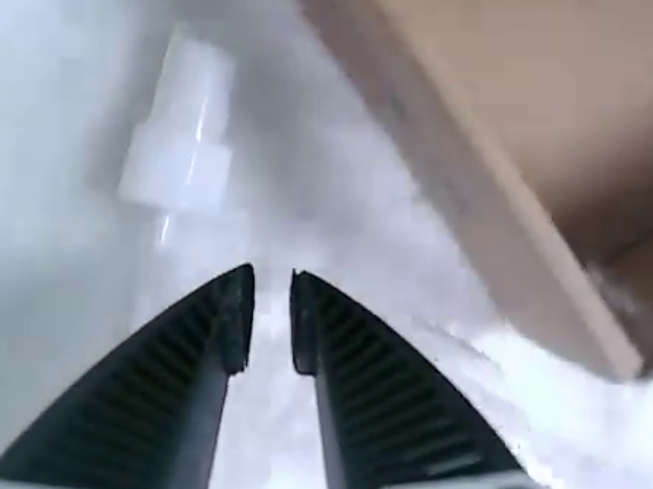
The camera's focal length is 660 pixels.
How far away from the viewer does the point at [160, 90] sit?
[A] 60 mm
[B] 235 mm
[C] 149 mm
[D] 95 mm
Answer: [C]
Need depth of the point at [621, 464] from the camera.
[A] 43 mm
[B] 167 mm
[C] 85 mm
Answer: [B]
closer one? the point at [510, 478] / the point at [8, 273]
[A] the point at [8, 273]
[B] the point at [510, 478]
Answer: [B]
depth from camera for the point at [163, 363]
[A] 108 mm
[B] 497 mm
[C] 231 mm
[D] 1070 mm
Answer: [A]
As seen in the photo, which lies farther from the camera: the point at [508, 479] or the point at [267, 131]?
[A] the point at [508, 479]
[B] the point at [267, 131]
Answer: [B]
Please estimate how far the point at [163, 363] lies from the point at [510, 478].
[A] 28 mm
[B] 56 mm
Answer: [B]
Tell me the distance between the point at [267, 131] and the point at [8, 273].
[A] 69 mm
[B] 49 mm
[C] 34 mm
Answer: [A]
